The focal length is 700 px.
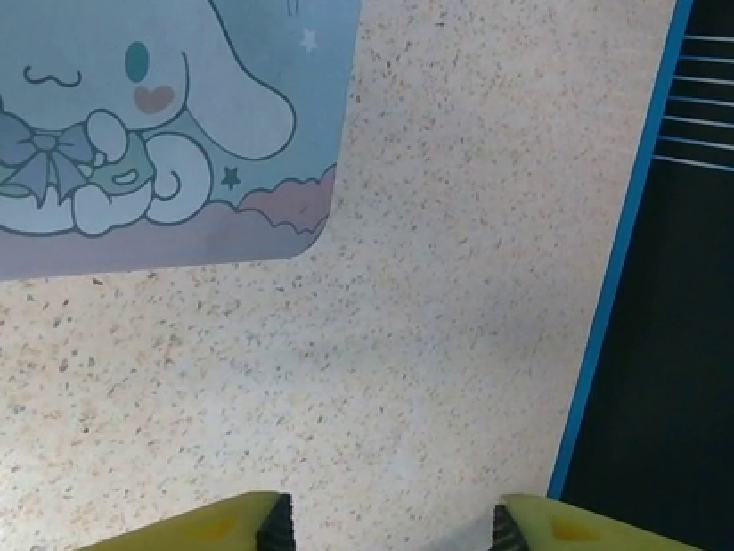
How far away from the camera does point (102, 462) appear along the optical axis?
0.256 meters

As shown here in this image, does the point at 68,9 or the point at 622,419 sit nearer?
the point at 68,9

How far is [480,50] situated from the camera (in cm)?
37.0

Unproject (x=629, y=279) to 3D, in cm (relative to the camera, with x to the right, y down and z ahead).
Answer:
(24.9, 0.3, 65.1)

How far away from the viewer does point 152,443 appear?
27.2cm

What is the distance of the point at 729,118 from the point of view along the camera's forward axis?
0.600m

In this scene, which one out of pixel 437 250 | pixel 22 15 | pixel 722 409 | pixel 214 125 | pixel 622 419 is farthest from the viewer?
pixel 622 419

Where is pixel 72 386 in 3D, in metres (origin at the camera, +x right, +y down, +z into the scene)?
(-0.101, 0.038, 0.239)

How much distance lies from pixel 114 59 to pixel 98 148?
18 mm

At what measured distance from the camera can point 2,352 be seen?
0.217 m

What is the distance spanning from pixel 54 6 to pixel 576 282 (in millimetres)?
484

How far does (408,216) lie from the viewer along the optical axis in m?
0.360

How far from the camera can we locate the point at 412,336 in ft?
1.289

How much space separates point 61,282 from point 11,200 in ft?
0.321

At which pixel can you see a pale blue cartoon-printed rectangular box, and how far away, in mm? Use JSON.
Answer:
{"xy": [77, 59], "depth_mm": 136}

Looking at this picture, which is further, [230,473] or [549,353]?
[549,353]

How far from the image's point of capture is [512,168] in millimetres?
428

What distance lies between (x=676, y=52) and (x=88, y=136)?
60.6 centimetres
